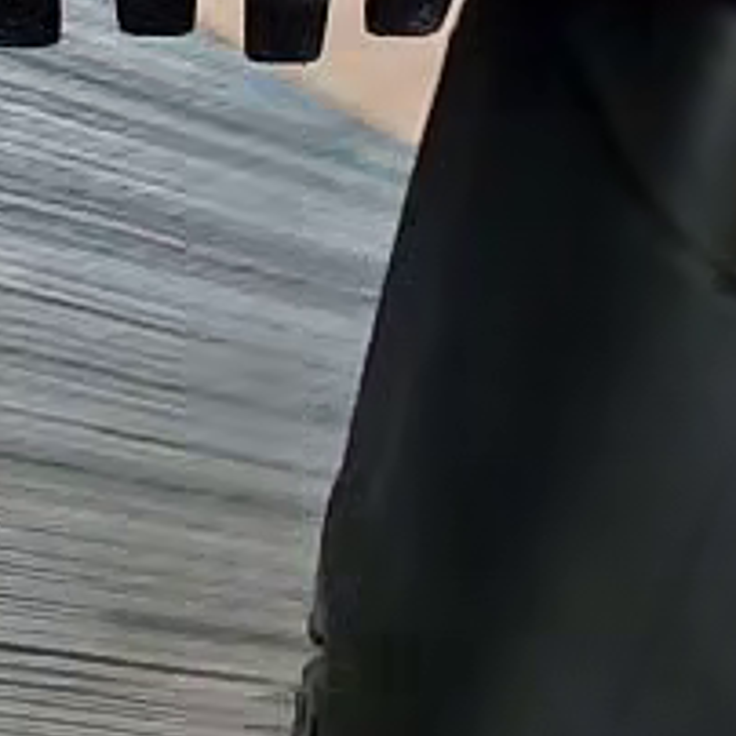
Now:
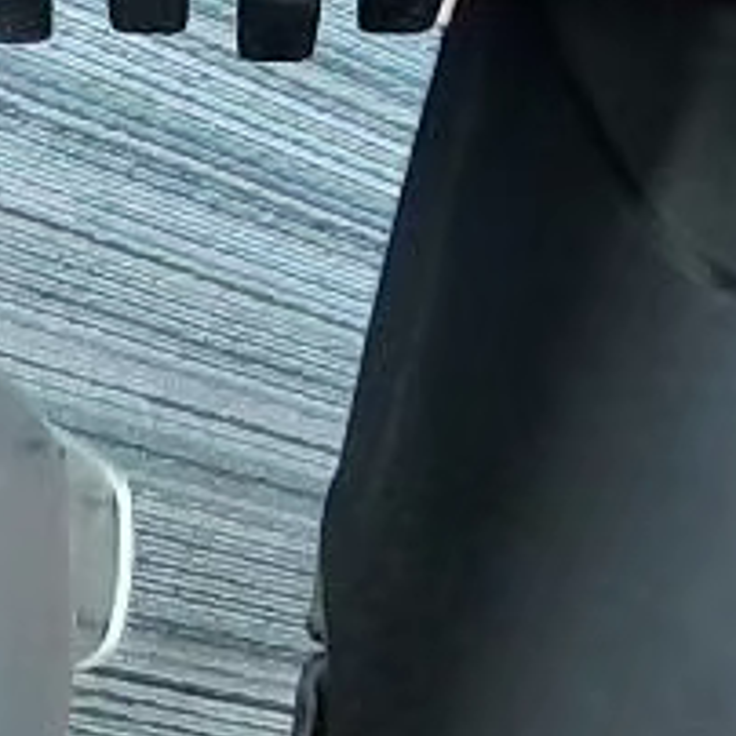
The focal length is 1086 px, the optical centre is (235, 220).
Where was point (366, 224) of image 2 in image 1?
[294, 261]
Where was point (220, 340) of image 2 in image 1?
[166, 375]
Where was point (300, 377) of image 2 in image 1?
[240, 400]
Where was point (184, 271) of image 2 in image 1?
[131, 318]
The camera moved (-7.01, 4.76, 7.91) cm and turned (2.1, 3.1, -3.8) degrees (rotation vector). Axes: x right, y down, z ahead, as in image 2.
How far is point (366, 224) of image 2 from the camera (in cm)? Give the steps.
Same point in image 1: (294, 261)
Lens distortion: small
With the camera's turn undone = (294, 261) rotated by (-2.1, -3.1, 3.8) degrees = (231, 303)
Shift in x = 231 - 366 = -135 px
Pixels from centre = 231 - 235 = -4 px
Depth = (focal length × move right - pixels from centre × move ahead) / shift = (1086 × (-7.01) - (-4) × 7.91) / (-135) = (-7612.86 - (-31.64)) / (-135) = -7581.22 / (-135) = 56.2 cm
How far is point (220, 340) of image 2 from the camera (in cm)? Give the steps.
Same point in image 1: (166, 375)
Lens distortion: small
With the camera's turn undone = (166, 375) rotated by (-2.1, -3.1, 3.8) degrees = (95, 410)
Shift in x = 95 - 220 = -125 px
Pixels from centre = 95 - 235 = -140 px
Depth = (focal length × move right - pixels from centre × move ahead) / shift = (1086 × (-7.01) - (-140) × 7.91) / (-125) = (-7612.86 - (-1107.4)) / (-125) = -6505.46 / (-125) = 52.0 cm
